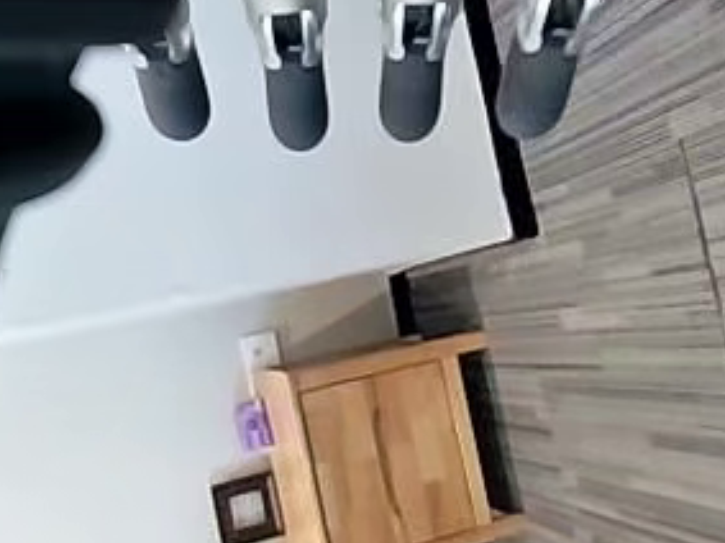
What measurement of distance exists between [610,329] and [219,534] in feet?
2.787

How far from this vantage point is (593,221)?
115.2cm

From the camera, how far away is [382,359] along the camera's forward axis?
54.64 inches

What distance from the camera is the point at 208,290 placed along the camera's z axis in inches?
43.45

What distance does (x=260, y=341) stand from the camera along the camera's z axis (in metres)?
1.594

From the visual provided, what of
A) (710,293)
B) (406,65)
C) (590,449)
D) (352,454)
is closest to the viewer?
(406,65)

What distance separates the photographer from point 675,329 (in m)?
1.054

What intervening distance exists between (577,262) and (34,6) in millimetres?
1182

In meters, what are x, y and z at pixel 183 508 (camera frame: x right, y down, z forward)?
(-0.347, 0.457, 1.534)

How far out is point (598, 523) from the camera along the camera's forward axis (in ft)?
4.168

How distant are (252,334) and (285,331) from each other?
6.9 centimetres

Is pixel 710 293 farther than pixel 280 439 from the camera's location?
No

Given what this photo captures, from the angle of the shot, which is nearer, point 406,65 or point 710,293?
point 406,65

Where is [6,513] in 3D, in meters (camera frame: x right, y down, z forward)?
(-0.650, 0.443, 1.428)

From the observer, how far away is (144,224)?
3.512 ft

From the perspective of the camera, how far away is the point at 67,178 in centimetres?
9.7

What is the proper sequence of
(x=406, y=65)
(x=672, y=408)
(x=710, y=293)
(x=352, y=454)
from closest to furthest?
(x=406, y=65)
(x=710, y=293)
(x=672, y=408)
(x=352, y=454)

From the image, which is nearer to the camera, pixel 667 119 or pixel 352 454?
pixel 667 119

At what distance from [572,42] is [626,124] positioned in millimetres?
968

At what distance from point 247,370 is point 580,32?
147.6 centimetres

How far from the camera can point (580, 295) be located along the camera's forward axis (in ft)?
3.956

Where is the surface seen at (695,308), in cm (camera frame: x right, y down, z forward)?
(39.8, 4.5, 101.6)

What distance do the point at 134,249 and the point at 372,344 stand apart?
0.712 m
